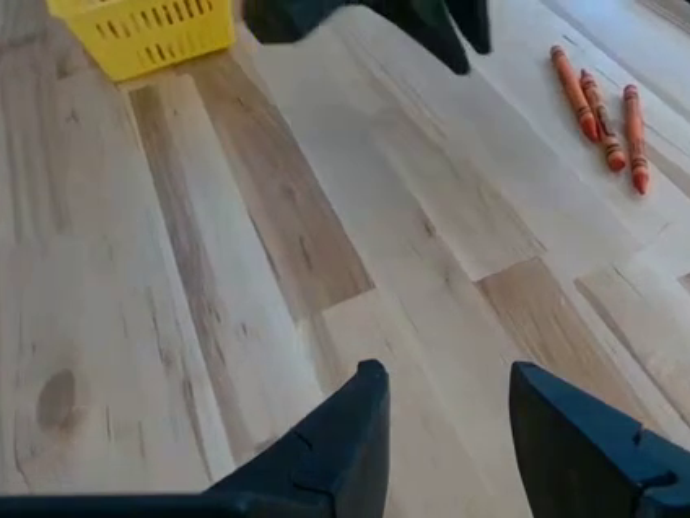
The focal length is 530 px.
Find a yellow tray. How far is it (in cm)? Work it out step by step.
Pixel: (139, 35)
Edge pixels: (80, 40), (233, 40)
Size in pixels = 233 - 80 = 153 px
Real size: about 9.7 cm
Depth = focal length * real size / size in pixels = 530 * 9.7 / 153 = 33.6 cm
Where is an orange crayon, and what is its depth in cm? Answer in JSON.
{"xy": [580, 105], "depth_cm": 32.8}
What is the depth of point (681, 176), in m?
0.300
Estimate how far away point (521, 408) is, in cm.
9.6
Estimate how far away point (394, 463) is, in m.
0.215
